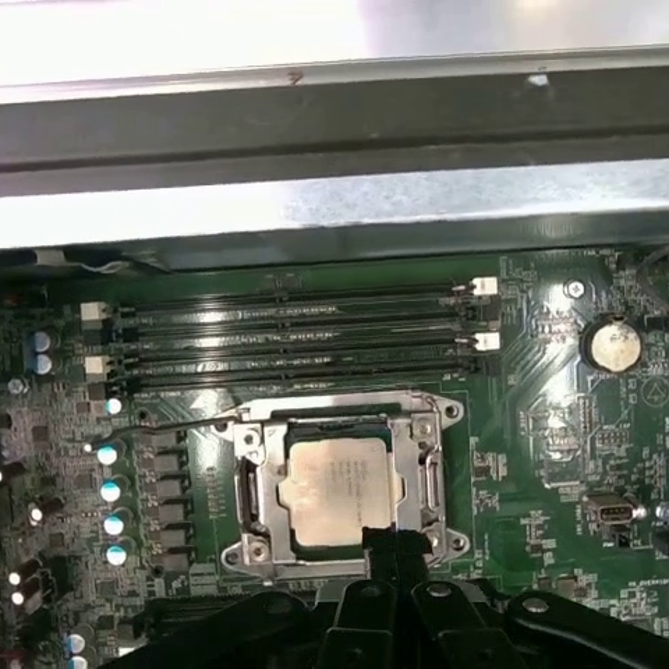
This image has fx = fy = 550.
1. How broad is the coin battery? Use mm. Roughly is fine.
24 mm
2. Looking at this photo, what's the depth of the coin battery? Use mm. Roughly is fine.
221 mm
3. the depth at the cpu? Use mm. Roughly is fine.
222 mm
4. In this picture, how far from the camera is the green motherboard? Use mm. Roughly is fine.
230 mm
